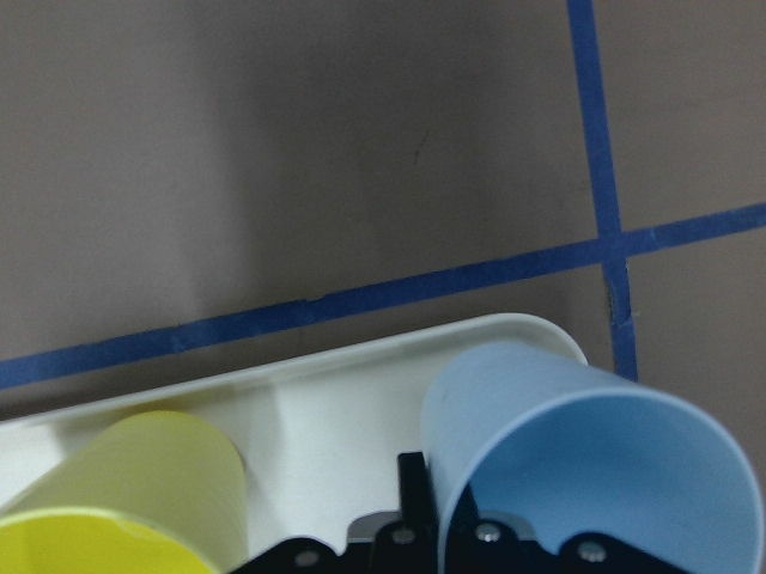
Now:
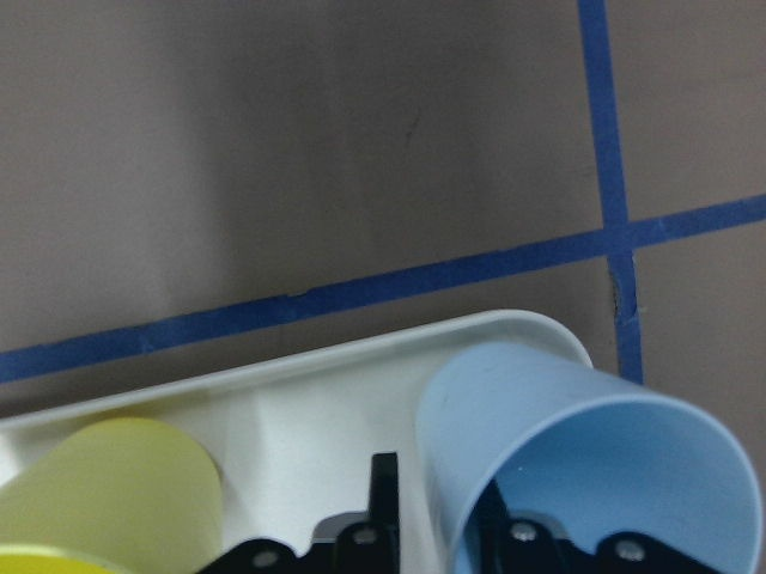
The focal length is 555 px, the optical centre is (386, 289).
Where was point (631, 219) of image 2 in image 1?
[624, 229]
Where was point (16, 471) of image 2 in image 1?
[61, 458]
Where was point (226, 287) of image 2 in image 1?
[251, 292]
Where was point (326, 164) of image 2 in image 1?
[341, 180]
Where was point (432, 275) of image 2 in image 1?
[439, 281]
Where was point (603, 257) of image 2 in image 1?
[598, 265]
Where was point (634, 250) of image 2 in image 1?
[628, 258]
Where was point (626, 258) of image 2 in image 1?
[620, 266]
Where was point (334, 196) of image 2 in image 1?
[349, 209]
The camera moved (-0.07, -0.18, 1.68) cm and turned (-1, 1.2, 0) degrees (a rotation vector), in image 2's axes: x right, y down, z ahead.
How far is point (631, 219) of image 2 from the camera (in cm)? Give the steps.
In image 1: (624, 229)
Lens distortion: small
With the camera's turn undone = (624, 229) rotated by (1, -1.2, 0) degrees = (611, 220)
Disparity in x = 611 − 631 = -20 px
Pixels from centre = 611 − 386 = 225 px
Depth = (focal length × move right − pixels from centre × move ahead) / disparity = (555 × (-0.07) − 225 × 1.68) / (-20) = (-38.85 − 378) / (-20) = -416.85 / (-20) = 20.8 cm
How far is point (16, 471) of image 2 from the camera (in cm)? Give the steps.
In image 1: (61, 458)
Lens distortion: small
With the camera's turn undone = (61, 458) rotated by (1, -1.2, 0) degrees = (47, 450)
Disparity in x = 47 − 16 = 31 px
Pixels from centre = 47 − 386 = -339 px
Depth = (focal length × move right − pixels from centre × move ahead) / disparity = (555 × (-0.07) − (-339) × 1.68) / 31 = (-38.85 − (-569.52)) / 31 = 530.67 / 31 = 17.1 cm
